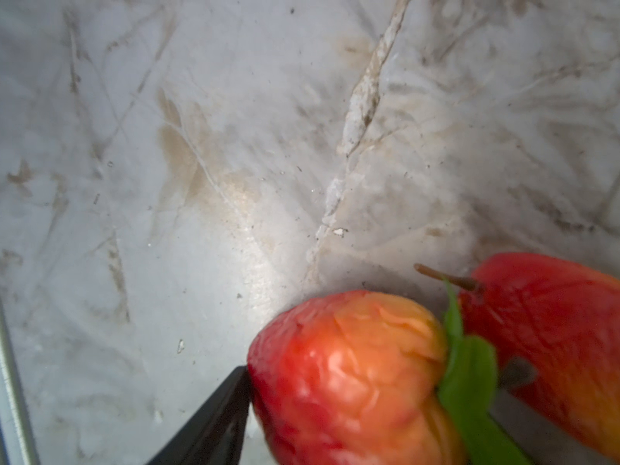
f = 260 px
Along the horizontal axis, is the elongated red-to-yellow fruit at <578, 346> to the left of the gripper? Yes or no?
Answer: no
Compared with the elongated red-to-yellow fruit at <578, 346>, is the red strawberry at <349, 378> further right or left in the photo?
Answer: left
